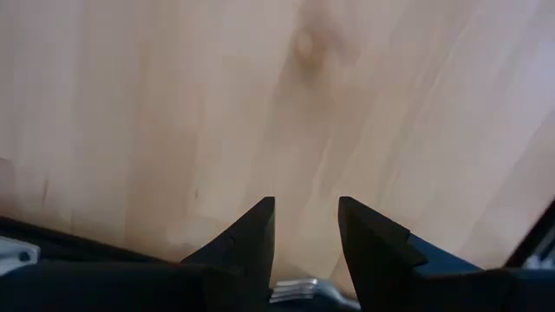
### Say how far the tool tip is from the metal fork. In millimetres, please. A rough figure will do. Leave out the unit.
178

